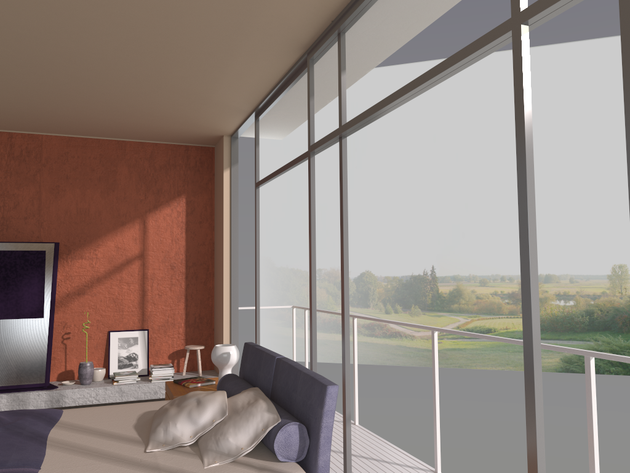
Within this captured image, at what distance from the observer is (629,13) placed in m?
1.63

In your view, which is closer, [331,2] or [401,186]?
[331,2]

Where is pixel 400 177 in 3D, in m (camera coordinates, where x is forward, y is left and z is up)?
(23.01, -3.59, 2.48)

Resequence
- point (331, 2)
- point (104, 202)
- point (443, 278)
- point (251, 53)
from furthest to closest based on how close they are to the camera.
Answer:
point (443, 278), point (104, 202), point (251, 53), point (331, 2)

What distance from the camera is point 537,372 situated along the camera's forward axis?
1.92 meters

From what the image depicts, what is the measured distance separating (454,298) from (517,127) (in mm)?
20780

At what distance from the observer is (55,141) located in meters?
6.46

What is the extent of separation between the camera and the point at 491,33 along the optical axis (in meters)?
2.15

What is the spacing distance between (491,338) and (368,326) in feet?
65.8

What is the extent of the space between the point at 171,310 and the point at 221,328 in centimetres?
75

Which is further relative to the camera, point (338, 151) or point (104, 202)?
point (338, 151)

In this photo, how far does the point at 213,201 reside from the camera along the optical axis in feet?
23.2

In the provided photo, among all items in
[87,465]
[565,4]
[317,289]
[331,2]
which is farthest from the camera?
[317,289]

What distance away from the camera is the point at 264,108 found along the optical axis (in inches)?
213

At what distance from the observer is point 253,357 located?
3.86m

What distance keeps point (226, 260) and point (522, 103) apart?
493 centimetres

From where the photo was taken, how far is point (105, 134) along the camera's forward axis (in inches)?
256

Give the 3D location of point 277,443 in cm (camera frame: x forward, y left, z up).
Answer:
(262, 18, -99)

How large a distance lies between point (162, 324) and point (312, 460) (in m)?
4.54

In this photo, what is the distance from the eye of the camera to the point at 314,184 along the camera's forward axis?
4052 mm

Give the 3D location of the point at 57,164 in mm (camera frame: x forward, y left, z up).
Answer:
(6454, 3046, 855)

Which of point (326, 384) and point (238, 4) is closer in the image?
point (326, 384)

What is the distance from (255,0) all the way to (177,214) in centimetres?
398
